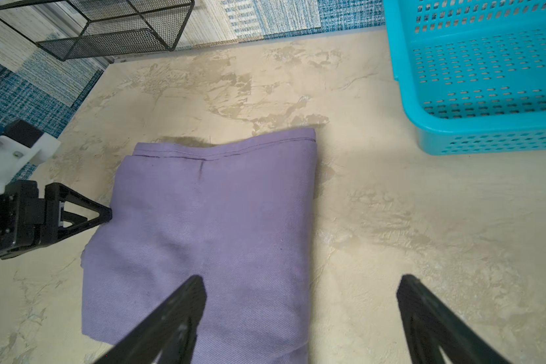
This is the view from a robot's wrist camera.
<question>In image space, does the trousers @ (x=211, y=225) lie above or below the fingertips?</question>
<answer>above</answer>
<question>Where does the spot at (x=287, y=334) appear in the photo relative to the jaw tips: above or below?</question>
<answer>below</answer>
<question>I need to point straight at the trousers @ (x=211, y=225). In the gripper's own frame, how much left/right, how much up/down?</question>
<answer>12.3 cm to the left, 11.3 cm down</answer>
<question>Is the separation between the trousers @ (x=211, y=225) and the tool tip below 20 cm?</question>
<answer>no</answer>
